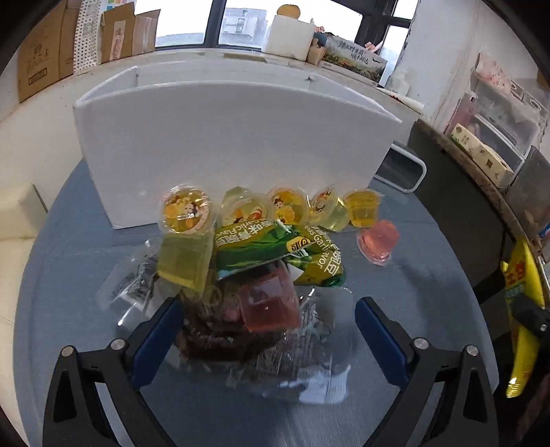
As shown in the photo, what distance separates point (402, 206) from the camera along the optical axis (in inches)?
11.14

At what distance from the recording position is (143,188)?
0.142 meters

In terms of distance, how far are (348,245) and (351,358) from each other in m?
0.112

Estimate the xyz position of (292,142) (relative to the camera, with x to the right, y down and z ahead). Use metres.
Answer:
(0.017, -0.076, 0.157)

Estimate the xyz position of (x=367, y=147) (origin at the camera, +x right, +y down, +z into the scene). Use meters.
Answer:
(0.099, -0.092, 0.186)

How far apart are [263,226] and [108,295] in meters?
0.134

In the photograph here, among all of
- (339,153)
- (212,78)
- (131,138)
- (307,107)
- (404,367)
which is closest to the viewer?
(404,367)

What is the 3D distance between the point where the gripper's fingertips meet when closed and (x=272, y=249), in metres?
0.028

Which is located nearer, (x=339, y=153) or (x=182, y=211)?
(x=182, y=211)

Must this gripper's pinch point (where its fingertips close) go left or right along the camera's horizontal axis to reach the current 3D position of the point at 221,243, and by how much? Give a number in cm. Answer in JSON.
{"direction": "left", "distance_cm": 3.2}

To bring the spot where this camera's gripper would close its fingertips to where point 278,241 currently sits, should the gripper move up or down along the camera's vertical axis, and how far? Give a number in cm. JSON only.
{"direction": "up", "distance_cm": 3.2}

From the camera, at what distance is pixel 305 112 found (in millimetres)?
137

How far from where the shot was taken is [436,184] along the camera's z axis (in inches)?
27.31

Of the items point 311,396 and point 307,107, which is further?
point 307,107

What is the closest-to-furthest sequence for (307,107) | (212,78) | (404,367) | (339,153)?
(404,367), (307,107), (339,153), (212,78)

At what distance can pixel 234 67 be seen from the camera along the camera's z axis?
23.7 centimetres

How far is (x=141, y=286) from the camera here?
124 mm

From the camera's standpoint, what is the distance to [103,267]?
0.133 meters

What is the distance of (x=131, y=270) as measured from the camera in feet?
0.458

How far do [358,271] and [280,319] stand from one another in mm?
104

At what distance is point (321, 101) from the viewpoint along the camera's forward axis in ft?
0.433

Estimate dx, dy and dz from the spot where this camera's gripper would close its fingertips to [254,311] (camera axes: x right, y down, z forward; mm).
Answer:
(-9, 8, -10)

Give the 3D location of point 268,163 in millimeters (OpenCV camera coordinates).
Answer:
(-2, -62, 168)

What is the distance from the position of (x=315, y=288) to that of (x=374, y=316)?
0.081 metres

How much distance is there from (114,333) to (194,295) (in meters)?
0.070

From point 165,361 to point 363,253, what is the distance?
198 millimetres

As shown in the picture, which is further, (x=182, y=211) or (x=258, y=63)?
(x=258, y=63)
